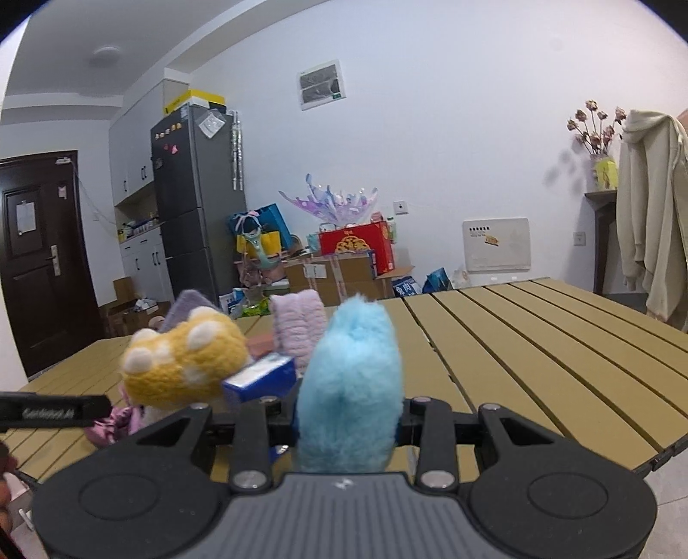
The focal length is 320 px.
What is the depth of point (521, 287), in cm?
58.6
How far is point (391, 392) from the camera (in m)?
0.098
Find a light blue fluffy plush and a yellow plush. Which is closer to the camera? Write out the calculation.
Light blue fluffy plush: at (351, 379), depth ≈ 9.5 cm
Yellow plush: at (185, 366), depth ≈ 19.6 cm
Comparison: 9.5 < 19.6
Answer: light blue fluffy plush
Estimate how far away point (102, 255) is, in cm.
273.2
